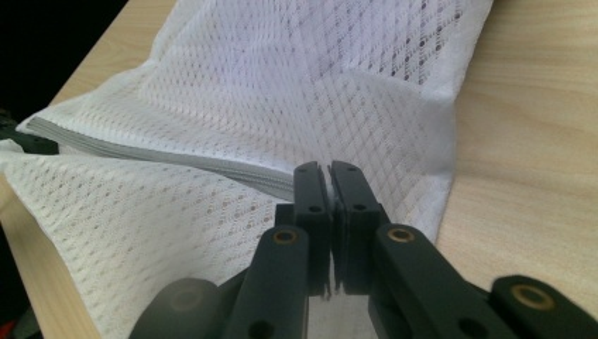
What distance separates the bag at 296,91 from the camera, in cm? 17.4 cm
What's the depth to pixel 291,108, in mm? 177 mm
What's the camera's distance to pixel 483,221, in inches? 5.0 in
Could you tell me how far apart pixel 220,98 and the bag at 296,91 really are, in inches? 2.7 in
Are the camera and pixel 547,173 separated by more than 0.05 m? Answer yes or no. Yes
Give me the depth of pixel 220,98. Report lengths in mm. 216 mm
